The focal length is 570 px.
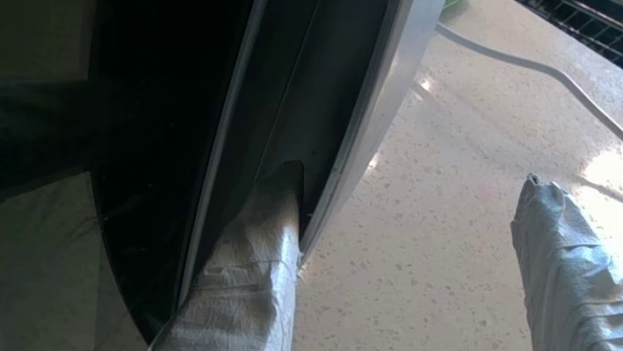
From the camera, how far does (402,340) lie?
287 millimetres

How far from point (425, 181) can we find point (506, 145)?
0.099 metres

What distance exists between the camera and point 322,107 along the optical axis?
12.7 centimetres

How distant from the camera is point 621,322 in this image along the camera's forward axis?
85 mm

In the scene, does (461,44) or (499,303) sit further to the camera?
(461,44)

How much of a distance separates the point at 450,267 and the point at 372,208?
60mm

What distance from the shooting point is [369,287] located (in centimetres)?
30.4

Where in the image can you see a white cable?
[588,106]

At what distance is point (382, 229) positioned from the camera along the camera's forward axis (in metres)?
0.337

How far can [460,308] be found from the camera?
313 mm

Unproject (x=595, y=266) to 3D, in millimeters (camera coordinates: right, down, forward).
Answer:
(52, 17, 98)

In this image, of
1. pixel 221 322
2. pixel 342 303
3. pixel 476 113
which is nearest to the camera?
pixel 221 322

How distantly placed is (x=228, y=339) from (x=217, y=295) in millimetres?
11

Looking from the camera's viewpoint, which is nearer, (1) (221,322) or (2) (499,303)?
(1) (221,322)

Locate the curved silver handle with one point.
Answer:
[407, 57]

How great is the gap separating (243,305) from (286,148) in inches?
1.91

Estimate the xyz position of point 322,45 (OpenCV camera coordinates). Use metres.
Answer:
(0.003, -0.027, 0.121)

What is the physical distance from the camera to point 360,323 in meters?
0.287

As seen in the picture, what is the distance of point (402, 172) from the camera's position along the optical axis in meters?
0.377
